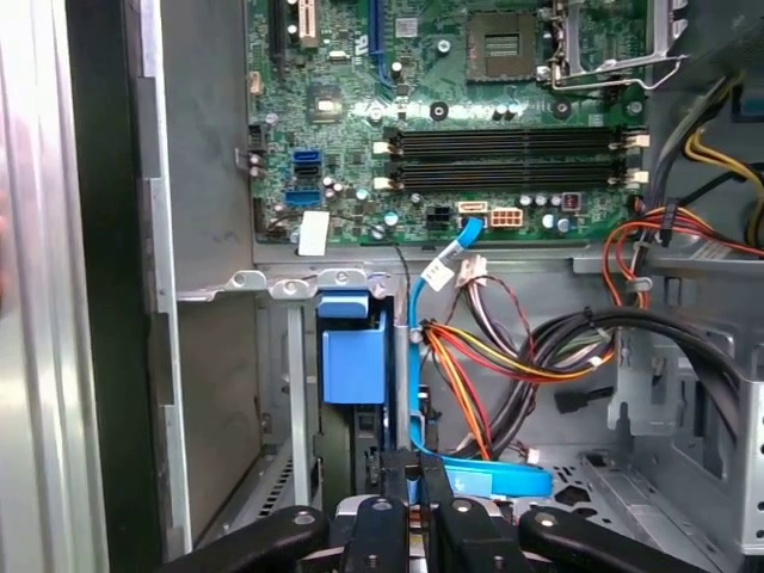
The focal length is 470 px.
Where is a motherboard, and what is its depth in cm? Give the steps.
Pixel: (407, 118)
Endpoints: (248, 122), (644, 122)
Apparent size = 644 - 248 = 396 px
True size ~ 24.6 cm
Distance from the camera = focal length * true size / apparent size = 470 * 24.6 / 396 = 29.2 cm
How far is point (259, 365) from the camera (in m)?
0.328
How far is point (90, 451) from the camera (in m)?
0.350
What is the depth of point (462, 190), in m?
0.295
